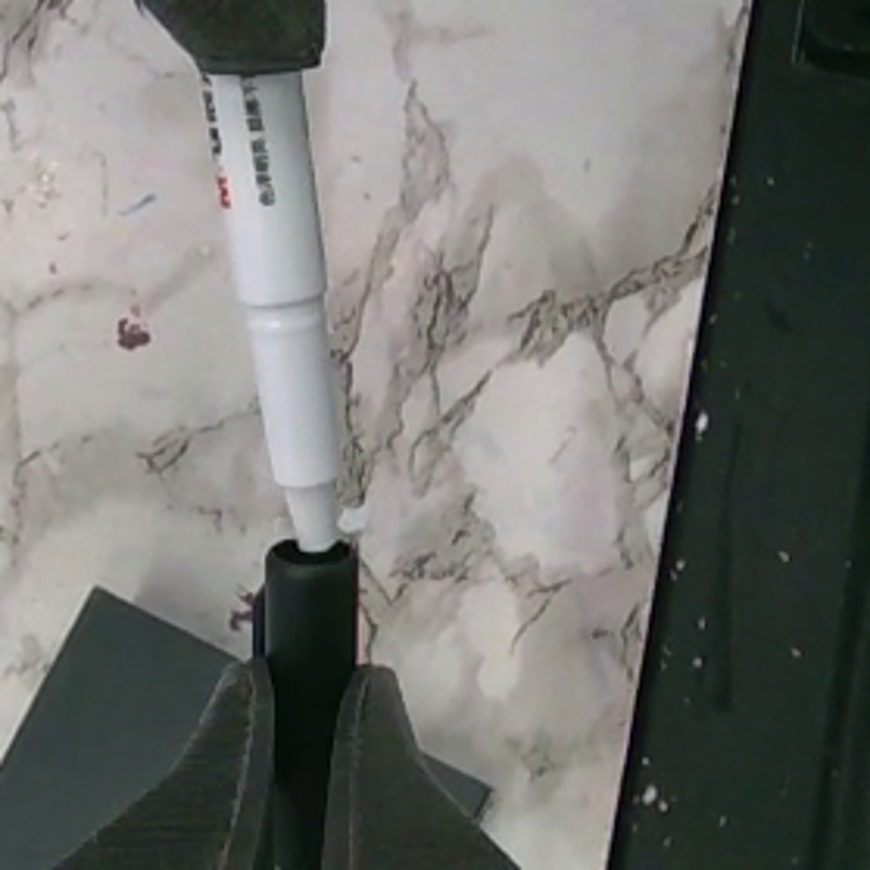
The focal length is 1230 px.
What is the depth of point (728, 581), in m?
0.282
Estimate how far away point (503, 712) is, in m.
0.282
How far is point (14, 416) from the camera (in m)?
0.314
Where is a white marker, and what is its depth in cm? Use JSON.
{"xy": [257, 113], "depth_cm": 11.9}
